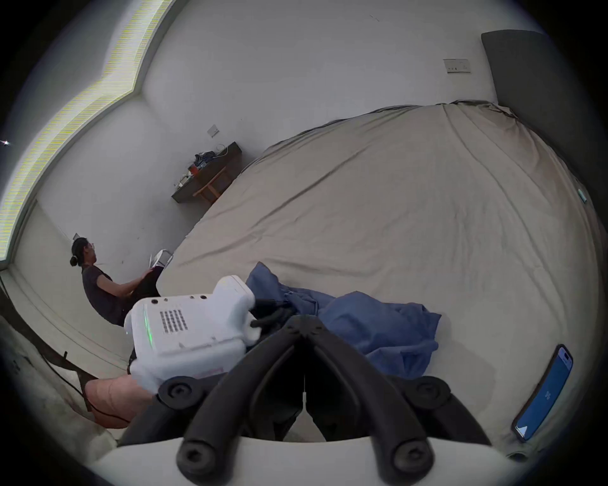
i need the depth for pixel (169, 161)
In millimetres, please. 1743 millimeters.
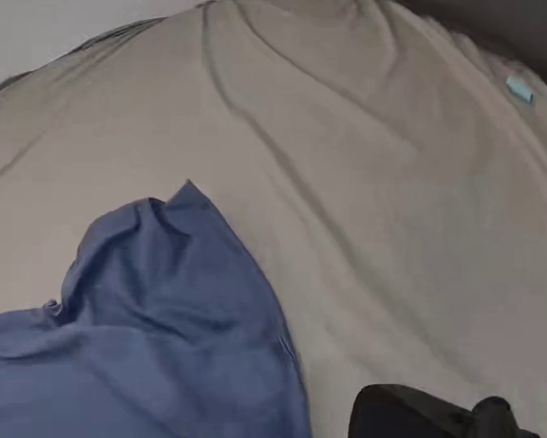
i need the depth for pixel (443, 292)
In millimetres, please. 298 millimeters.
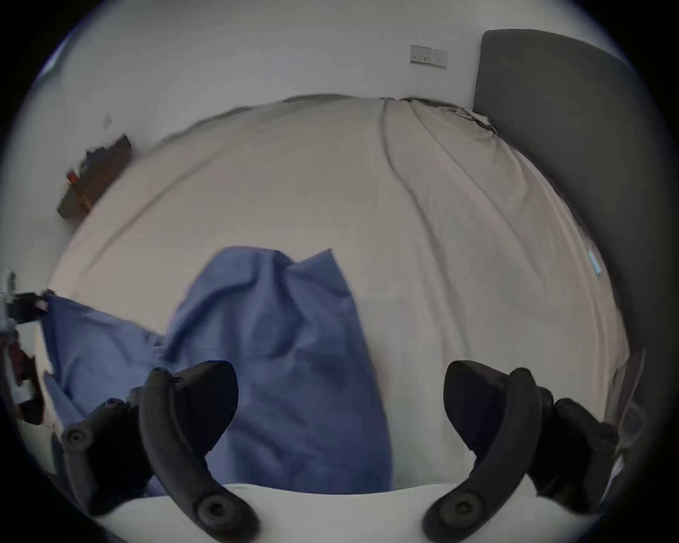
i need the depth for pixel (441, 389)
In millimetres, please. 126 millimeters.
